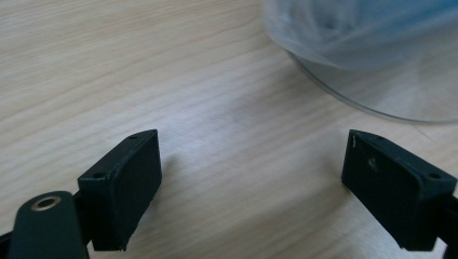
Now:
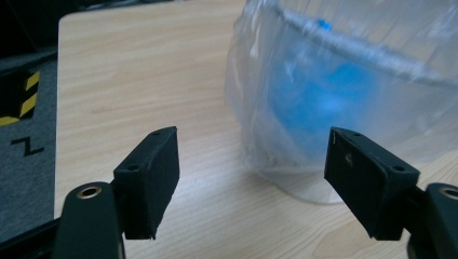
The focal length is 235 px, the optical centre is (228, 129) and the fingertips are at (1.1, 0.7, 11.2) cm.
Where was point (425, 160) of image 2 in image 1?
out of view
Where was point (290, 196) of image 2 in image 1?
[362, 113]
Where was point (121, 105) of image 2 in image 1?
out of view
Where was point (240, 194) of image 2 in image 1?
[264, 113]
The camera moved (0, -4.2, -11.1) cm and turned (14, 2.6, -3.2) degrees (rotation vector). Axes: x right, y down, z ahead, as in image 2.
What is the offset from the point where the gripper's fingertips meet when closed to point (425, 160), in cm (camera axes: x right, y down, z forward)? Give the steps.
Same point in image 1: out of view, so can't triangulate
Depth by eye ≈ 25.3 cm
Right of the camera ≈ 21.5 cm
Down from the camera ≈ 3.4 cm
From the fingertips = (right, down, depth) − fingertips = (21.5, 3.4, 25.3) − (1.1, 0.7, 11.2) = (20.4, 2.7, 14.1) cm
Would closing now pinch that exact spot? no
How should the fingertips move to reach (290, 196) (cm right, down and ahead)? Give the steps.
Same point in image 1: (362, 113)
Lens distortion: small
Without the rotation = (362, 113) rotated by (-14, -2.6, 3.2) degrees = (349, 178)
Parallax in x = 349 − 290 = 59 px
Pixels from centre = 349 − 228 = 121 px
Depth = (focal length × move right − pixels from centre × move ahead) ÷ parallax = (235 × 0 − 121 × (-11.1)) ÷ 59 = (0 − (-1343.1)) ÷ 59 = 1343.1 ÷ 59 = 22.8 cm
Right of the camera = (x − centre x) × depth ÷ focal length = (290 − 228) × 22.8 ÷ 235 = 6.0 cm
Down from the camera = (y − centre y) × depth ÷ focal length = (196 − 129) × 22.8 ÷ 235 = 6.5 cm
From the fingertips = (right, down, depth) − fingertips = (6.0, 6.5, 22.8) − (1.1, 0.7, 11.2) = (4.9, 5.8, 11.6) cm
Would closing now pinch that exact spot? no
